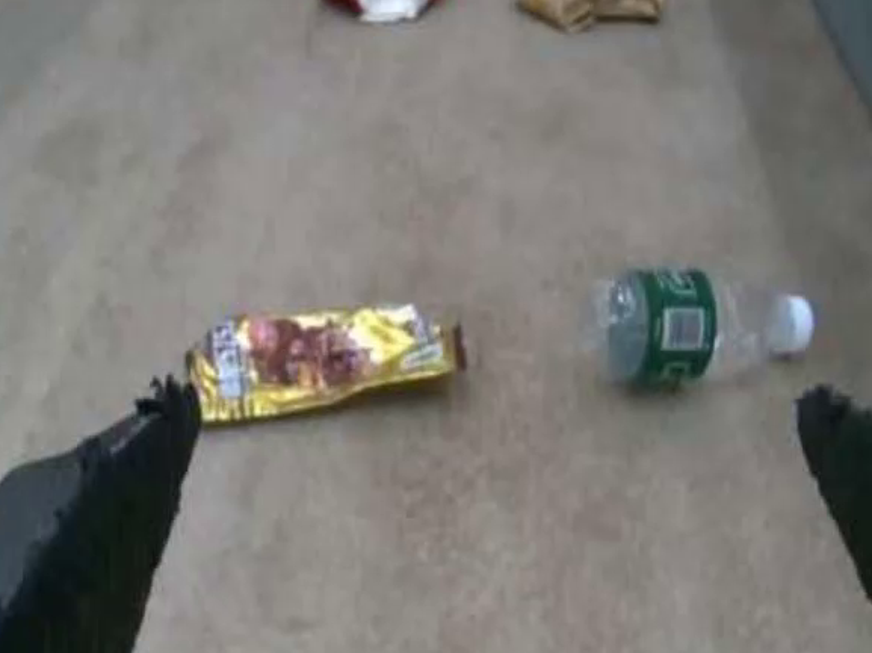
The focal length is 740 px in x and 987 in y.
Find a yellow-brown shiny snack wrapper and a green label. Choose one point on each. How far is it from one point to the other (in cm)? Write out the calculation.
Yellow-brown shiny snack wrapper: at (260, 368), depth ~ 52.8 cm
Green label: at (679, 295), depth ~ 49.3 cm
Offset in the image plane ~ 29.1 cm
Depth offset = 52.8 - 49.3 = 3.5 cm
Distance = sqrt(offset in the image plane**2 + depth offset**2) = sqrt(29.1**2 + 3.5**2) = 29.3 cm
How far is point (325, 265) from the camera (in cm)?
61.4
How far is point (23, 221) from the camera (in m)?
0.648
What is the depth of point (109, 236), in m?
0.635
